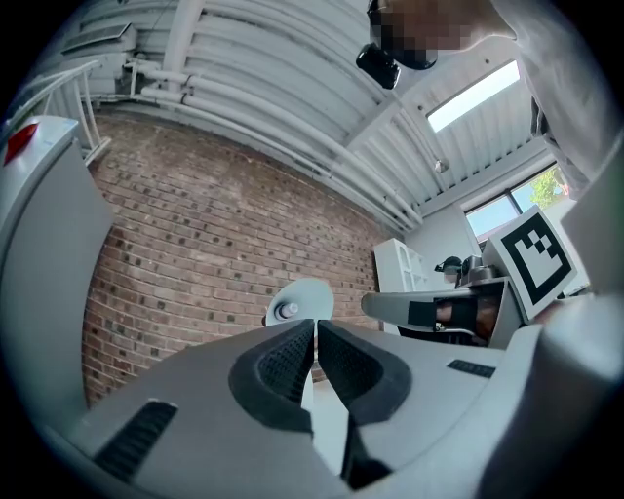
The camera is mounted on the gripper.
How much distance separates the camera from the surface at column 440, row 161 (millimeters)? About 1200 mm
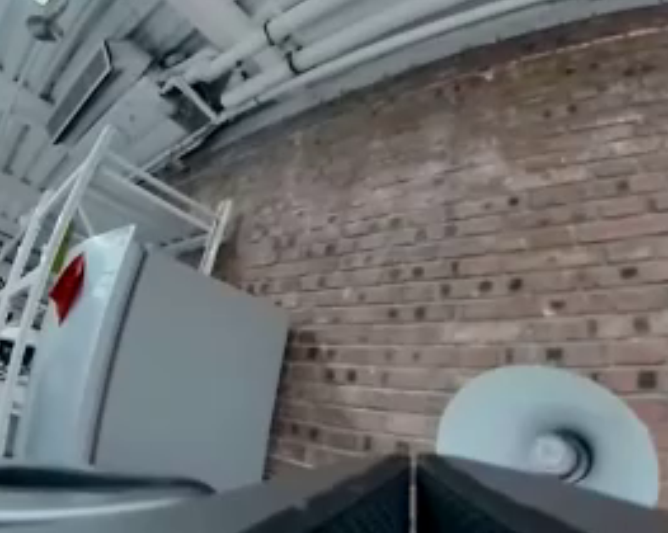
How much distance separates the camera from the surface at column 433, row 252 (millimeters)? About 1034 mm
